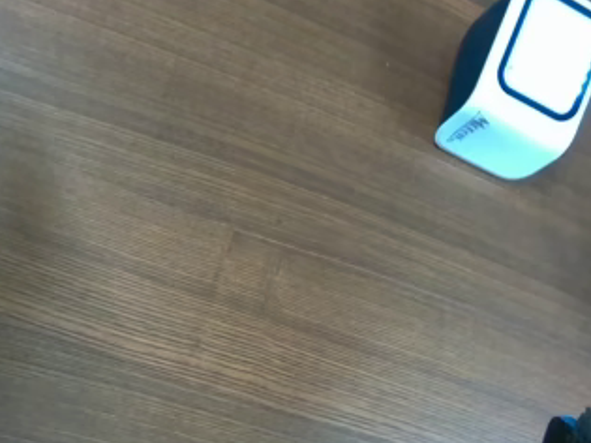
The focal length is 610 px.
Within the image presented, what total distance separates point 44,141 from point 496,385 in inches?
14.17

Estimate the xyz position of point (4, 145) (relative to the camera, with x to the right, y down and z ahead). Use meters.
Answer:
(-0.181, -0.047, 0.363)

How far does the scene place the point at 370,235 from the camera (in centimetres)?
45.0

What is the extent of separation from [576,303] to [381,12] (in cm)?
28.3

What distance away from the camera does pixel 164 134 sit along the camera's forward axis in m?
0.407

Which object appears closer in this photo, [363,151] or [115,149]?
[115,149]

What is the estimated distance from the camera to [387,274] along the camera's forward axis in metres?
0.446

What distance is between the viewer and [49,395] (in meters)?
0.335

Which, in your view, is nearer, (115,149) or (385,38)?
(115,149)

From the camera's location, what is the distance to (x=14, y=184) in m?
0.358

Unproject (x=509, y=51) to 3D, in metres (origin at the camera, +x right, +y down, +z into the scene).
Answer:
(0.151, -0.121, 0.452)

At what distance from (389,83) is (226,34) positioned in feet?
0.447

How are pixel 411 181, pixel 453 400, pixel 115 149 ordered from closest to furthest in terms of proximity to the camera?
pixel 115 149, pixel 453 400, pixel 411 181

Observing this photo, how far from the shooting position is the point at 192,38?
1.428ft

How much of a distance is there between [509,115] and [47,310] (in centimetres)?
34.1

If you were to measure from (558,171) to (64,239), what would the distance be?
40.8 centimetres

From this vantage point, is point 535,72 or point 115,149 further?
point 535,72

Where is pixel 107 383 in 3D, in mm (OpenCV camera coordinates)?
(-112, 96, 350)

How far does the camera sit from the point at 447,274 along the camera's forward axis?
0.467 metres

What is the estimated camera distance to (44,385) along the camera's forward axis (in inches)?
13.19

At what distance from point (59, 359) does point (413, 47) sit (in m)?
0.366

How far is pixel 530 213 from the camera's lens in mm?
515

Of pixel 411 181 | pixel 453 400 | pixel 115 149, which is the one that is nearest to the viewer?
pixel 115 149
